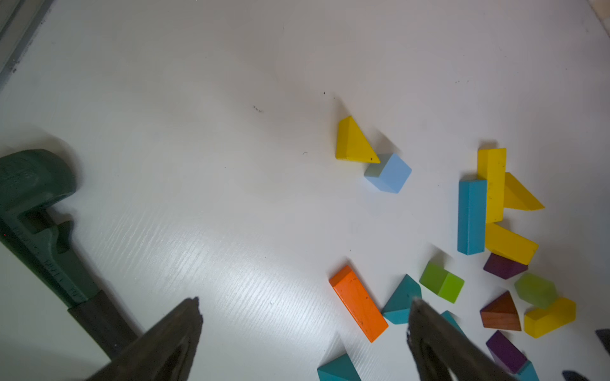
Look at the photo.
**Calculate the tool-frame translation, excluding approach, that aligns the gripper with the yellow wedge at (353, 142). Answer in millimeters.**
Right 48 mm / up 33 mm

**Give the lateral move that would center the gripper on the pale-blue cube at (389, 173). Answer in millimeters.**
Right 88 mm

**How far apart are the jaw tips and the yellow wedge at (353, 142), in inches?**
6.1 in

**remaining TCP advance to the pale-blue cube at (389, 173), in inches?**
5.5 in

